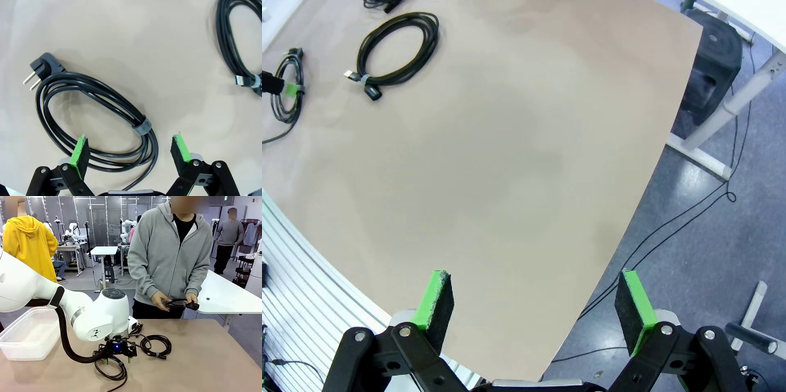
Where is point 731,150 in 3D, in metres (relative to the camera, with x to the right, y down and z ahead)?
(0.978, -0.252, 1.161)

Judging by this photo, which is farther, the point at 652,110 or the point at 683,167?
the point at 683,167

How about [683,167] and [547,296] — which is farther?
[683,167]

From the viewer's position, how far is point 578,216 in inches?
13.07

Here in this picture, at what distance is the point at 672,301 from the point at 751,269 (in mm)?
442

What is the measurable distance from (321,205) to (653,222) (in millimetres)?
1168

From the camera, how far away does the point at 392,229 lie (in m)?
0.357

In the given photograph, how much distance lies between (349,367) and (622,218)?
0.305 m

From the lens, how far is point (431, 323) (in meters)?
0.099

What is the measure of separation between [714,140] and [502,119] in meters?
1.240

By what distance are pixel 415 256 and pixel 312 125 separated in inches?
12.32

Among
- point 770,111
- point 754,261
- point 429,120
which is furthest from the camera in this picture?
point 770,111

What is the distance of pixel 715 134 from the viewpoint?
1181mm

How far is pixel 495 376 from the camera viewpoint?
314 mm

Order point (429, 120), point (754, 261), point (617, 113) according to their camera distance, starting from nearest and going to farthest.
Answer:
point (617, 113) → point (429, 120) → point (754, 261)

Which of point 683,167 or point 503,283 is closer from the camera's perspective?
point 503,283

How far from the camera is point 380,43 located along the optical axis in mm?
413

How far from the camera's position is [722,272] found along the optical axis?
1096mm

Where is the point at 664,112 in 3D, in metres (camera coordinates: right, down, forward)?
(0.177, -0.117, 0.338)

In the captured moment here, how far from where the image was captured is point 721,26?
82.9cm

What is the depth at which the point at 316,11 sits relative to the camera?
0.473m

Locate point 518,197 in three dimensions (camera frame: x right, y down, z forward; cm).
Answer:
(-0.9, -0.6, 34.3)

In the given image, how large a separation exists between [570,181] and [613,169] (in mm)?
52
